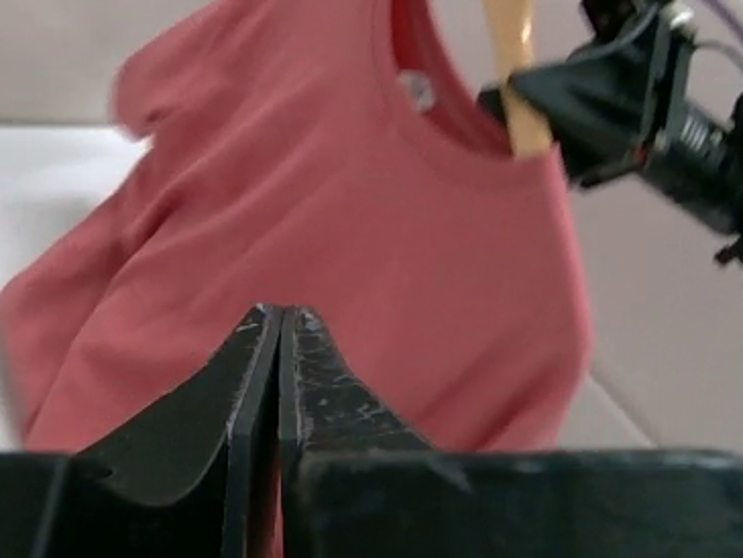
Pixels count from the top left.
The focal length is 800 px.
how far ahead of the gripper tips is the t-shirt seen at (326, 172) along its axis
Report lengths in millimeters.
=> about 274 mm
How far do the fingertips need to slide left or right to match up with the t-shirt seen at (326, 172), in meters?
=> right by 0.017 m
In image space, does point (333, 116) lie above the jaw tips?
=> yes
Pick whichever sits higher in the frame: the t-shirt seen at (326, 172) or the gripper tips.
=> the t-shirt seen at (326, 172)
